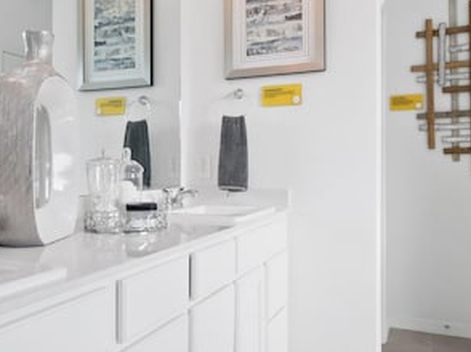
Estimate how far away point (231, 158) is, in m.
2.375
